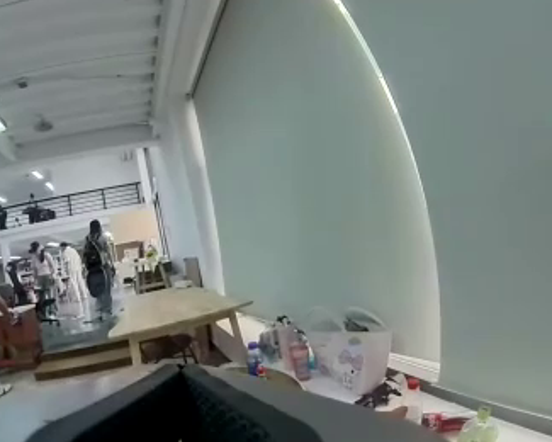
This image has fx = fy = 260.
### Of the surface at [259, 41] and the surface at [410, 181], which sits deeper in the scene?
surface at [259, 41]

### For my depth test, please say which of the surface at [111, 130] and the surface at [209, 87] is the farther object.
surface at [111, 130]

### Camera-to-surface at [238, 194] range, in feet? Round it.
6

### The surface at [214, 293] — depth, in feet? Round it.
6

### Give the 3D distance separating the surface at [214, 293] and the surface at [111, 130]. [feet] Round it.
8

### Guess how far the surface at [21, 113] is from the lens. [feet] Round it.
5

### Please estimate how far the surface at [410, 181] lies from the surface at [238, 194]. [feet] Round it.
4

